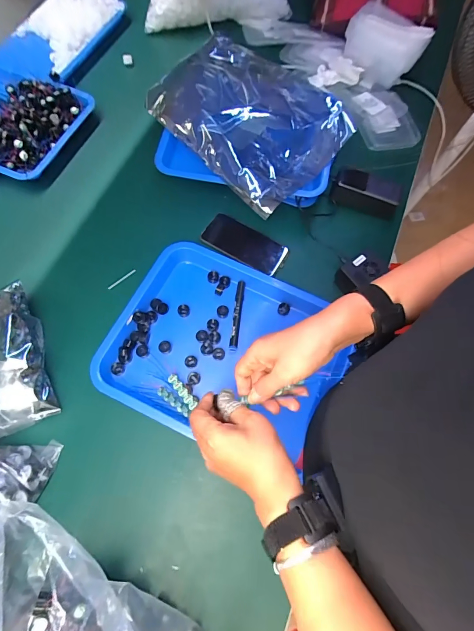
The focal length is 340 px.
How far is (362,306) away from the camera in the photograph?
0.352 meters

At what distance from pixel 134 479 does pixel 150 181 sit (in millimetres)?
530

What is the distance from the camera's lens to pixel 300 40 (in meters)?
0.764

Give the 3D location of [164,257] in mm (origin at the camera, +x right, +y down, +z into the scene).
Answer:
(-132, -105, 618)

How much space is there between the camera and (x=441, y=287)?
0.339m

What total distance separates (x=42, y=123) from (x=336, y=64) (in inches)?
24.87

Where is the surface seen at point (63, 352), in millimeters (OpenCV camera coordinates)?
(-302, 64, 592)

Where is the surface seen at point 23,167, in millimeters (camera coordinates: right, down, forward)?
(-420, -292, 669)

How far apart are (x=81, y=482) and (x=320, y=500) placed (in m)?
0.405

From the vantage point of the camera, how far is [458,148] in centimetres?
89.1

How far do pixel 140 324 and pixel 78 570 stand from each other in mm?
337

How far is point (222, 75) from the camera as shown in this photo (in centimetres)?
65.1

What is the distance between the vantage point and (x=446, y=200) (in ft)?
4.940

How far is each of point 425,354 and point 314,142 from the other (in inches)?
20.79

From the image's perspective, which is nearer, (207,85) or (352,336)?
(352,336)

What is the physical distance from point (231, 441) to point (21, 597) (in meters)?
0.366

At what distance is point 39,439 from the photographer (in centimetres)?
53.7

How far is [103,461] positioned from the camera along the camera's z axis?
57.0 cm

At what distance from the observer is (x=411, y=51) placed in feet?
2.383

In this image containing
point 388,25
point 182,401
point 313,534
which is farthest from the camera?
point 388,25

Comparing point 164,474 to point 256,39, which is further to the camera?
point 256,39

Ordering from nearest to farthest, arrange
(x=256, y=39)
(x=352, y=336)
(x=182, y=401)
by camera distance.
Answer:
(x=352, y=336) < (x=182, y=401) < (x=256, y=39)

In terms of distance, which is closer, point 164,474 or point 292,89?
point 164,474
